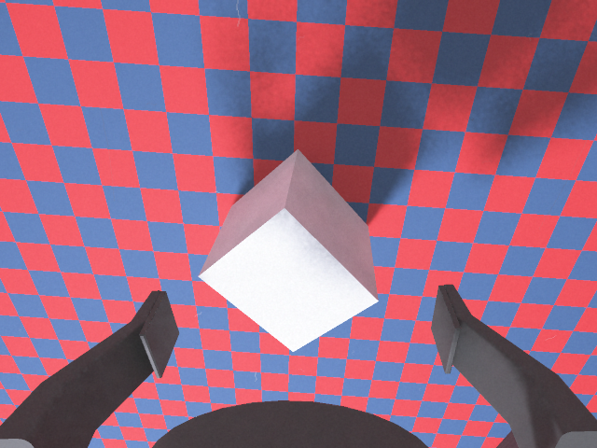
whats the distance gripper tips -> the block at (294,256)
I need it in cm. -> 2.4
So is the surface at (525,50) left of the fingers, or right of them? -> right
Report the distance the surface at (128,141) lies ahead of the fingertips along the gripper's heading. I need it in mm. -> 68
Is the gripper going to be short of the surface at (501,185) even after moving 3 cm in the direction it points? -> yes
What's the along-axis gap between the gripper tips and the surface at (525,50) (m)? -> 0.063
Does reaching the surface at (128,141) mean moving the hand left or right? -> left
